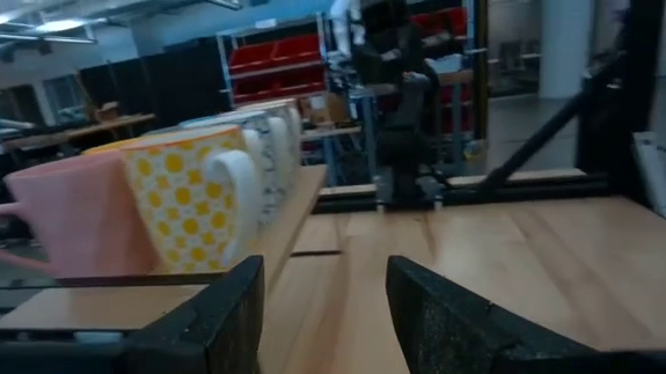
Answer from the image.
Gripper pointing at the yellow-patterned mug @ <191, 167> with under 4.6 centimetres of offset from its axis? Format: JSON
Answer:
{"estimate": false}
Depth reading at the yellow-patterned mug @ <191, 167> (cm)? Format: JSON
Answer:
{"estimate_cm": 23.3}
What is the depth gap between the gripper fingertips and the pink mug @ <75, 205>, along the approach direction only (cm)? Format: JSON
Answer:
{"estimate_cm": 14.8}
With respect to the gripper, is the pink mug @ <75, 205> located on the left or on the right? Format: JSON
Answer:
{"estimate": "left"}
